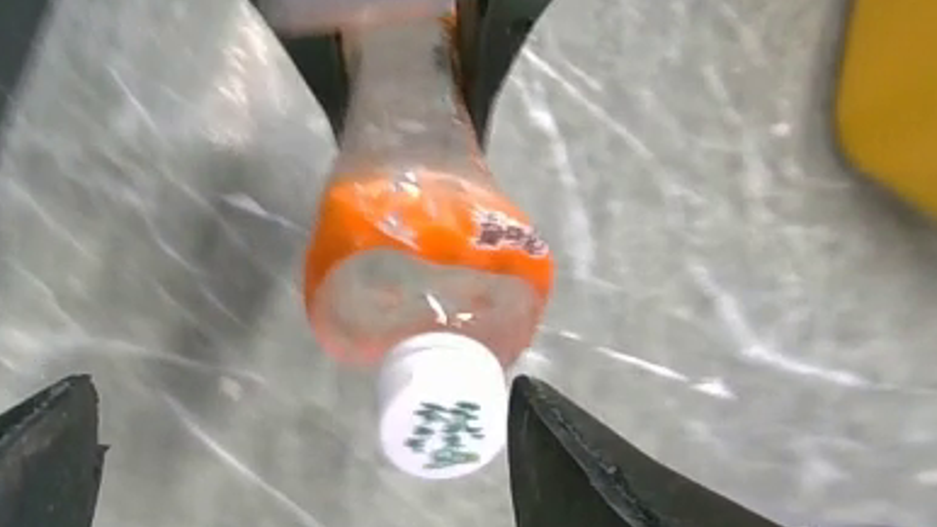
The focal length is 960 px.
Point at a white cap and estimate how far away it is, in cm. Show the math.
Pixel: (443, 380)
Edges: (443, 333), (443, 477)
Size in pixels = 477 - 333 = 144 px
True size ≈ 3.0 cm
Depth = focal length × true size / size in pixels = 960 × 3.0 / 144 = 20.0 cm
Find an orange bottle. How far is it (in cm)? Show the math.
Pixel: (426, 265)
Edges: (314, 229), (553, 272)
Size in pixels = √((553 - 314)² + (272 - 229)²) = 243 px
True size ≈ 6.1 cm
Depth = focal length × true size / size in pixels = 960 × 6.1 / 243 = 24.1 cm
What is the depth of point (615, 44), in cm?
56.0
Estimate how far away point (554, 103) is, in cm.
53.7
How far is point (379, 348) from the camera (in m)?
0.229
